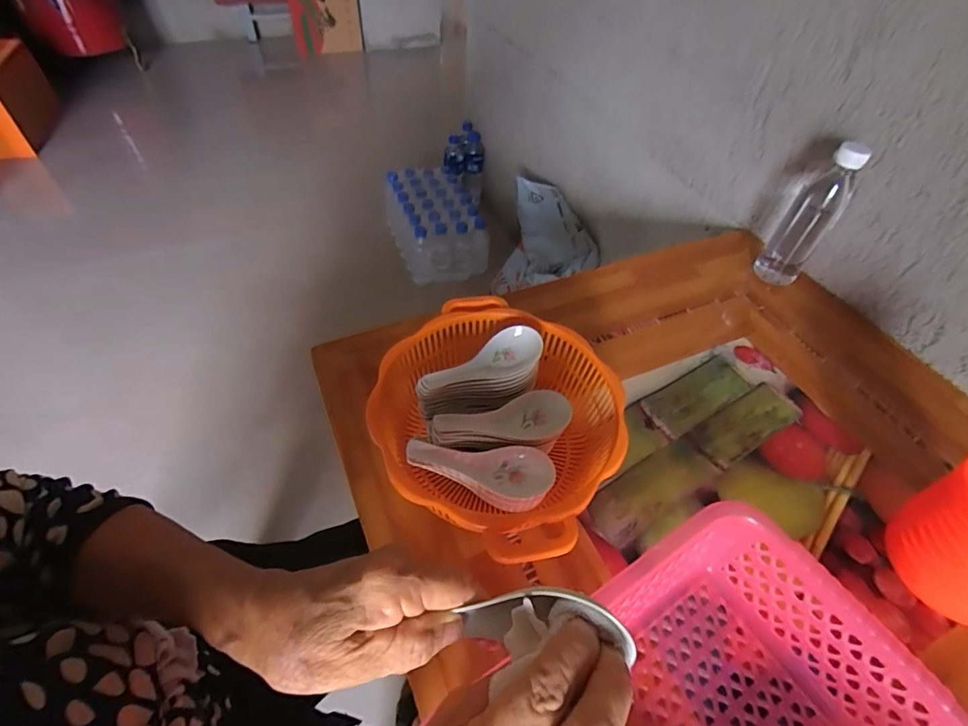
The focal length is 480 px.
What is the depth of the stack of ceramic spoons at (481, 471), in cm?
40.2
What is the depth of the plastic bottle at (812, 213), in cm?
61.4
